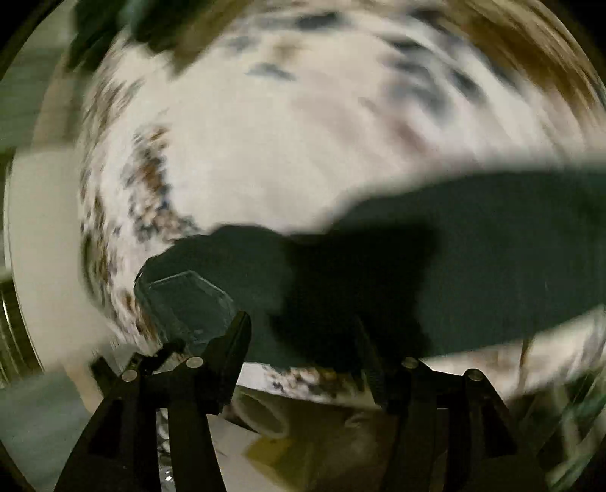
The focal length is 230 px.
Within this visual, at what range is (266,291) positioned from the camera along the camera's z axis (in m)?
0.199

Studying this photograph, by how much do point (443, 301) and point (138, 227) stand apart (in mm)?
392

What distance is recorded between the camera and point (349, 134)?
13.1cm

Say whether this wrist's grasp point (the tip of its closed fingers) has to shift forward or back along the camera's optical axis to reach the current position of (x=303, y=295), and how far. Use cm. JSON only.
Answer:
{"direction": "forward", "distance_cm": 5.3}

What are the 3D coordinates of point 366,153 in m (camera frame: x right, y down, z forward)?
(0.040, -0.064, 0.130)

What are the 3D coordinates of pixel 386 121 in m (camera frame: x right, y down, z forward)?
(0.052, -0.082, 0.117)

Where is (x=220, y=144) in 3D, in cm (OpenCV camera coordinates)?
(-7.2, -10.0, 18.2)

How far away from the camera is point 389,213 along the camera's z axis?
13.6 centimetres

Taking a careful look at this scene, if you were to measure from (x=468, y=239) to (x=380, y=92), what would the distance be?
4.13 inches

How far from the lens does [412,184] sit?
0.124 m

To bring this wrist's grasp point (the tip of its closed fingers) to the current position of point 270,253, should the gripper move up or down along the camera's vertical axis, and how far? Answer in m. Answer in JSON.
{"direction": "up", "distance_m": 0.039}

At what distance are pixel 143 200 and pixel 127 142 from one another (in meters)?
0.139

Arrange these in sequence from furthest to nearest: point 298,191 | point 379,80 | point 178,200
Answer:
point 178,200, point 298,191, point 379,80

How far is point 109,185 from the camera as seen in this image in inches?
13.93

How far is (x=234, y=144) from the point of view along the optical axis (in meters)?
0.175

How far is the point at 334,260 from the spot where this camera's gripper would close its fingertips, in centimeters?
5.2

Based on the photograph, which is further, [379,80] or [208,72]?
[208,72]

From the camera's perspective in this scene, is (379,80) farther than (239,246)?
No

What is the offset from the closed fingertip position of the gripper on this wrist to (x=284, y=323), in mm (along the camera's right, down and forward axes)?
(-15, 22, 70)

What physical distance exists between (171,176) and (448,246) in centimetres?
27.6

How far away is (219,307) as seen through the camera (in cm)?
23.1

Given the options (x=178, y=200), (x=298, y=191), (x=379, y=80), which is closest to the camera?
(x=379, y=80)

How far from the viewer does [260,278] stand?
0.198m

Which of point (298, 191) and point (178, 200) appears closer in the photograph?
point (298, 191)

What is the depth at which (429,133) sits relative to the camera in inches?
4.23

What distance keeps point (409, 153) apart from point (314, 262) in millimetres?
100
